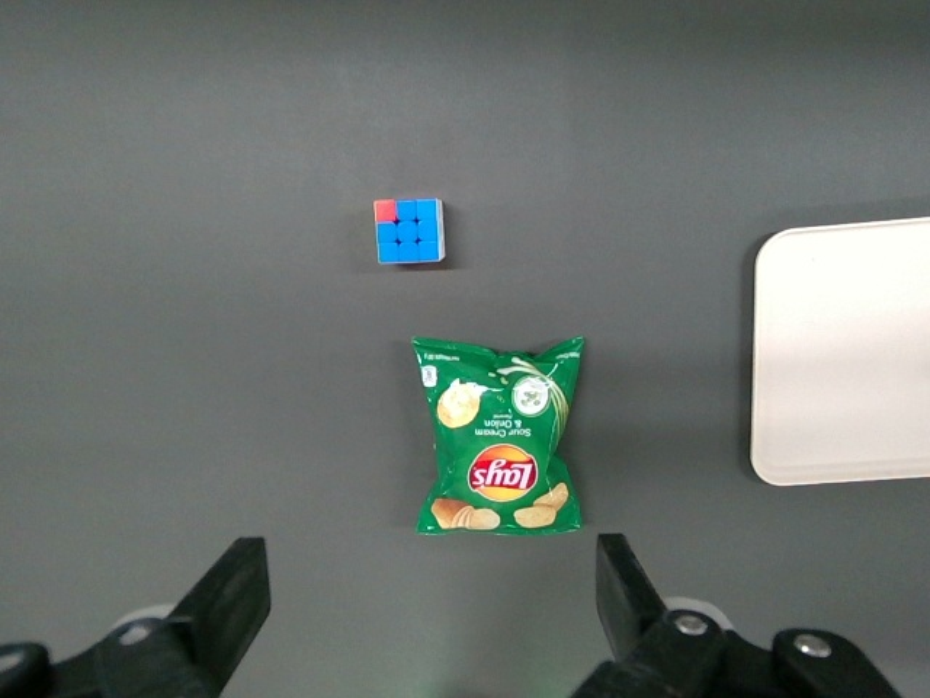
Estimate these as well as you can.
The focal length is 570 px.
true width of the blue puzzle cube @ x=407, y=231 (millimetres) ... 59
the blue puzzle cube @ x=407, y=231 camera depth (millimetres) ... 498
